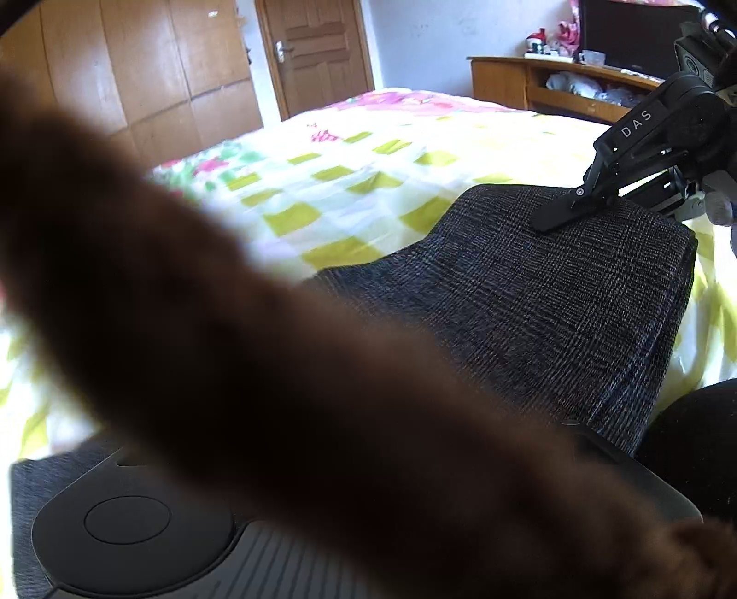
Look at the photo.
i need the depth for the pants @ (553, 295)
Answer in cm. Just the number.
15.9
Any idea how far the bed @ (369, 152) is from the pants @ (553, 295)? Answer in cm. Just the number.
44.3
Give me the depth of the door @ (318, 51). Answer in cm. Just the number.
225.8
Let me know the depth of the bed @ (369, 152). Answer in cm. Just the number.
51.0
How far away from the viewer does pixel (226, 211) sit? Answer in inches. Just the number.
16.7
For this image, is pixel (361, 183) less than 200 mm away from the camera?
Nope.
